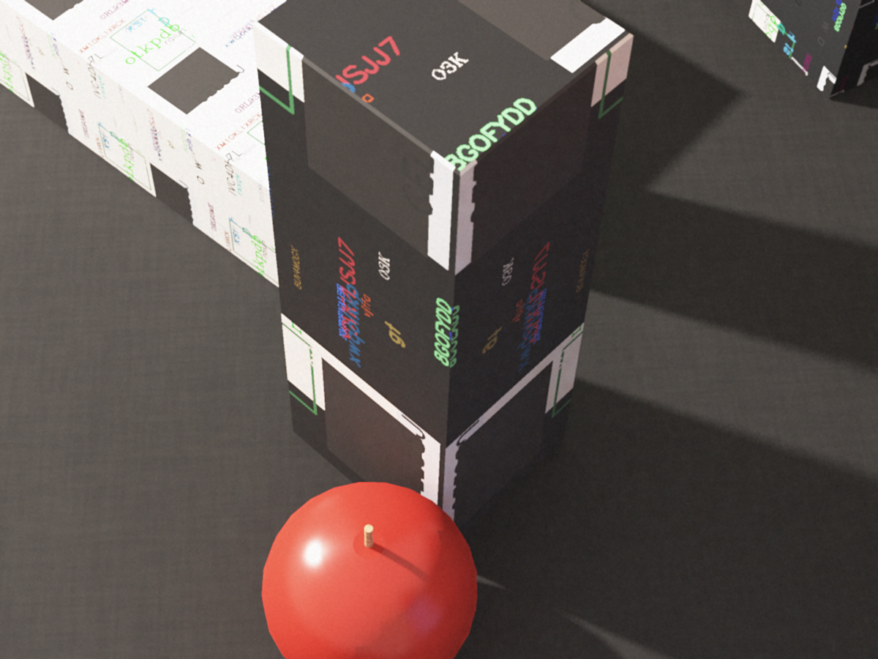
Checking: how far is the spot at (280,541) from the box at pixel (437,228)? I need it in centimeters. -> About 14 centimetres
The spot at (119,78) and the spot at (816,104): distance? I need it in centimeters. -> About 29 centimetres
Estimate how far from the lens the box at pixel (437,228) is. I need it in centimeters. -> About 41 centimetres
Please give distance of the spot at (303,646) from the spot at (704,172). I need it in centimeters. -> About 28 centimetres
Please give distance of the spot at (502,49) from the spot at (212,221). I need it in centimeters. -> About 24 centimetres
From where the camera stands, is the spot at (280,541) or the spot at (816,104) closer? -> The spot at (280,541)
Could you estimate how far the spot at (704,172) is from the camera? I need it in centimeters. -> About 65 centimetres
